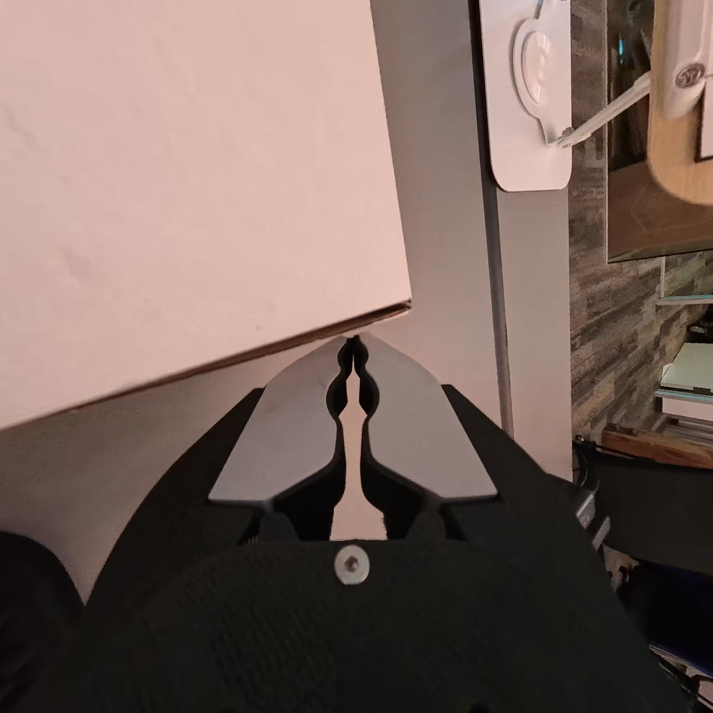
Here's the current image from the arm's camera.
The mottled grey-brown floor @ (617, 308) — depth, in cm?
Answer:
About 235.6 centimeters
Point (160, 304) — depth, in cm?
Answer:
About 7.4 centimeters
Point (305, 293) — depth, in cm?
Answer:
About 9.5 centimeters
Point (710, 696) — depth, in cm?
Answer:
About 207.6 centimeters
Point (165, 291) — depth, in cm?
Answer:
About 7.4 centimeters
